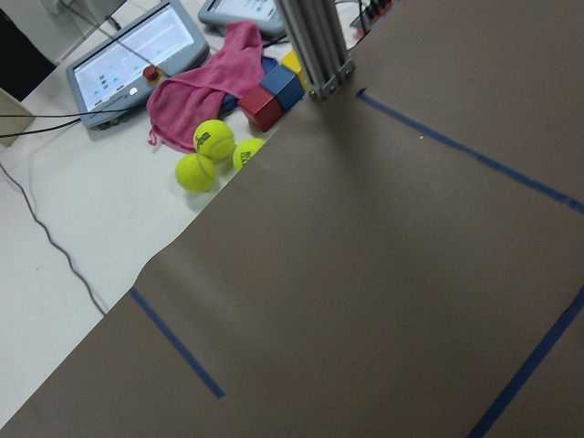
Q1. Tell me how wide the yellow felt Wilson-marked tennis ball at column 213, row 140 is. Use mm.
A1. ~66 mm

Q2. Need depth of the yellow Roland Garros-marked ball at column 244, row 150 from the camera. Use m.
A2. ~0.658 m

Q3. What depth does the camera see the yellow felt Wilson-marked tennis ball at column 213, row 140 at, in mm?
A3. ~680 mm

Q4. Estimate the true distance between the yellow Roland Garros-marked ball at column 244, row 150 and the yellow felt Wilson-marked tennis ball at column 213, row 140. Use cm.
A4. ~5.8 cm

